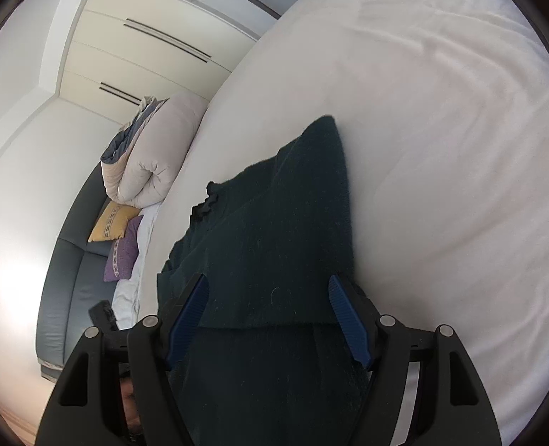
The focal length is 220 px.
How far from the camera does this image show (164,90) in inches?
81.57

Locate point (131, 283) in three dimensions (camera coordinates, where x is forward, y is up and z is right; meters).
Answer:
(1.112, -0.368, -0.870)

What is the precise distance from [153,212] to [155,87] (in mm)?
1831

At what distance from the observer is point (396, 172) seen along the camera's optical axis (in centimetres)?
13.5

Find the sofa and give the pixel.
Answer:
[73,276]

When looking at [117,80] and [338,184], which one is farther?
[117,80]

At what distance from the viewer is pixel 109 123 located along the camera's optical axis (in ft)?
7.522

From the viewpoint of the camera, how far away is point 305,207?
180 millimetres

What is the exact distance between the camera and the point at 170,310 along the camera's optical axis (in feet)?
0.267

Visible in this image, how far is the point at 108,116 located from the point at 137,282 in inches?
108.04

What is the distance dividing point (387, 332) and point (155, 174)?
4.368 ft

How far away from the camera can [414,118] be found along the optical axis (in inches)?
5.15

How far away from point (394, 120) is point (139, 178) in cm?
132.0

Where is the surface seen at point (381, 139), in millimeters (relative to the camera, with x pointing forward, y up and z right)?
(155, 67, 87)

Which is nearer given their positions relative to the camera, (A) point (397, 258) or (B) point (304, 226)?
(A) point (397, 258)

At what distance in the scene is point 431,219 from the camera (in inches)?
4.15

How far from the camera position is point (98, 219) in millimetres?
1481

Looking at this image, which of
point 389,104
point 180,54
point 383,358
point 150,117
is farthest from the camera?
point 180,54
